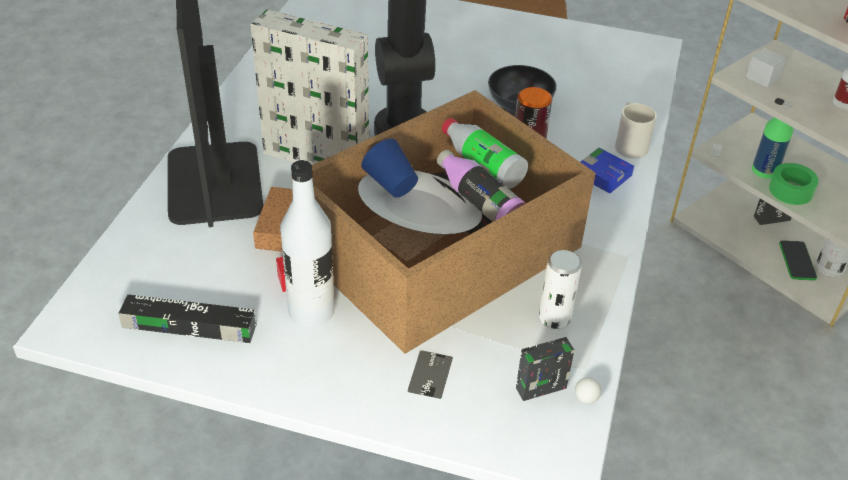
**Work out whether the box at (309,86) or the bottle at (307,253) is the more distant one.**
My answer is the box.

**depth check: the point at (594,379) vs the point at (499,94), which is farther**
The point at (499,94) is farther.

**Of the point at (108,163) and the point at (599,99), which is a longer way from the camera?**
Farther: the point at (108,163)

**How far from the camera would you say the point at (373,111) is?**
It's roughly 6.6 ft from the lens.

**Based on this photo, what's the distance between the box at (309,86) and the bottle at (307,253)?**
About 1.3 ft apart.

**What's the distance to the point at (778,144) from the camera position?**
Maybe 8.2 ft.

